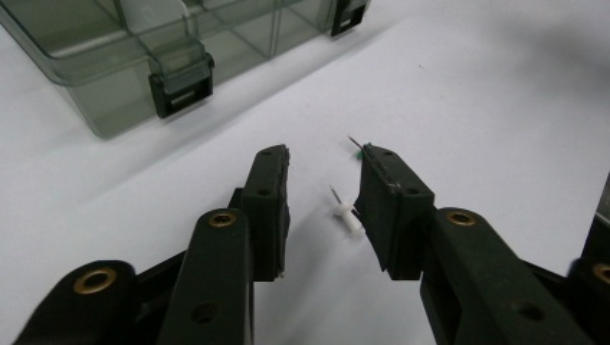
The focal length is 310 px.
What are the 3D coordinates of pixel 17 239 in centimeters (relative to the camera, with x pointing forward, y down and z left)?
(10.5, 2.3, 9.7)

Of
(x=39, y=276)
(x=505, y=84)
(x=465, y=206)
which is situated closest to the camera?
(x=39, y=276)

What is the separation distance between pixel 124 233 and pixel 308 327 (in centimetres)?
7.3

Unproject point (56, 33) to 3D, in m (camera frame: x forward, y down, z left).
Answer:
(0.153, -0.069, 0.123)

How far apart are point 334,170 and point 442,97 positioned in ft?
0.310

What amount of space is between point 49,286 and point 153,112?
7.6 cm

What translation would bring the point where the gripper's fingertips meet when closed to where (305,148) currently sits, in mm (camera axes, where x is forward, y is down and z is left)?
(40, -7, 4)

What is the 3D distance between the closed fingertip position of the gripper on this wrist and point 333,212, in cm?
3.3

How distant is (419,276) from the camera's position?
83mm

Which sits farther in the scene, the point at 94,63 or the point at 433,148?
the point at 433,148

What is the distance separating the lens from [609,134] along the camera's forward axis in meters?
0.200

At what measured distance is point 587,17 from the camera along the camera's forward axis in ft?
0.970

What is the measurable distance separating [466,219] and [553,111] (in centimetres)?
18.7

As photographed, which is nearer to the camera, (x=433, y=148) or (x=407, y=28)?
(x=433, y=148)

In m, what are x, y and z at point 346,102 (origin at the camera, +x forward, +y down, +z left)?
(0.171, -0.038, -0.022)

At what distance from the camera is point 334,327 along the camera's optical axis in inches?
4.23

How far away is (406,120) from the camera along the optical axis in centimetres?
17.2

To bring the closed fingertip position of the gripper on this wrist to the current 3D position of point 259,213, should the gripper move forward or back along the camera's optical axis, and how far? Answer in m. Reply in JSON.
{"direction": "back", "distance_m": 0.031}

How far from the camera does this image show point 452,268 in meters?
0.062

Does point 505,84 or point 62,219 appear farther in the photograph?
point 505,84

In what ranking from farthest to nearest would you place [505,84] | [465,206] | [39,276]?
[505,84] → [465,206] → [39,276]

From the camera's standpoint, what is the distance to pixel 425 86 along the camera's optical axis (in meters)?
0.191

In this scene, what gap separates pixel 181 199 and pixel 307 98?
8.3cm

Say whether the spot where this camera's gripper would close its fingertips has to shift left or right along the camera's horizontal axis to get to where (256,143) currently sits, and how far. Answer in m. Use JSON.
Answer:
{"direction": "left", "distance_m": 0.027}

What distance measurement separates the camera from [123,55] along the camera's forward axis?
0.348 ft

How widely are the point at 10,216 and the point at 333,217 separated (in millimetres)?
117

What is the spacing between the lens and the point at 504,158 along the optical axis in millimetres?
169
